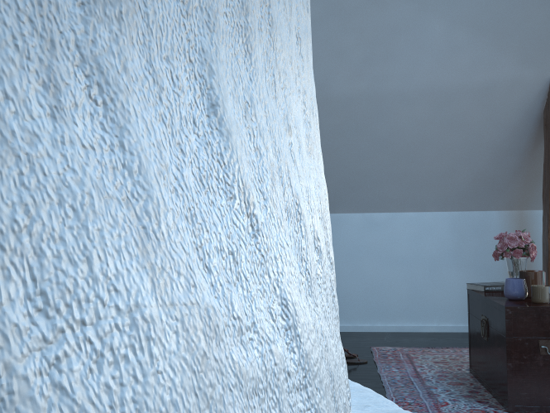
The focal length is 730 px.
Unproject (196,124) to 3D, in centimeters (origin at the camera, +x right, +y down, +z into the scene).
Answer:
(-3, -3, 28)

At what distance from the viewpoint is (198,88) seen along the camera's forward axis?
0.29m

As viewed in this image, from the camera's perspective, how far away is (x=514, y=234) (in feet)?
13.6

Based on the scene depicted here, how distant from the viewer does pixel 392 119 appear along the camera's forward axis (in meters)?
5.39

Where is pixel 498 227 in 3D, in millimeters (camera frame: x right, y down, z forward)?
(1754, 161, 5894)

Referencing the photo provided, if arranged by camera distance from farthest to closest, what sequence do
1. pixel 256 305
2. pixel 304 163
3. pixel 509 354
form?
pixel 509 354 > pixel 304 163 > pixel 256 305

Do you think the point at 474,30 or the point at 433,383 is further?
the point at 474,30

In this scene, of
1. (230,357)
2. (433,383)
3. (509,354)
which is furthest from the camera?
(433,383)

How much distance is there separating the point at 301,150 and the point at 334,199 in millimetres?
5447

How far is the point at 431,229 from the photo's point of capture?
233 inches

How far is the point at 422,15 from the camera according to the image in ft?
16.0

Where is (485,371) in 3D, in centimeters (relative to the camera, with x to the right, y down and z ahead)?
(111, 86, 395)

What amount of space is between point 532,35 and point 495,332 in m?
2.22

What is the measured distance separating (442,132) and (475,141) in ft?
0.86

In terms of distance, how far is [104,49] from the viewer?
0.73ft

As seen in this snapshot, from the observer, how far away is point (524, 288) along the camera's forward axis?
3725 mm

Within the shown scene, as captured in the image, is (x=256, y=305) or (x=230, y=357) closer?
(x=230, y=357)

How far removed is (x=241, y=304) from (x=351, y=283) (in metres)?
5.76

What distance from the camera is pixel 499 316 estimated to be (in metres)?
3.62

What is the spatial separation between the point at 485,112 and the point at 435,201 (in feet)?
2.85

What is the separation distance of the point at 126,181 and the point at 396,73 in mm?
5093

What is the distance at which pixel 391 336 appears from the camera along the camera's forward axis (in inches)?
225

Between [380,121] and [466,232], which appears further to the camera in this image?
[466,232]
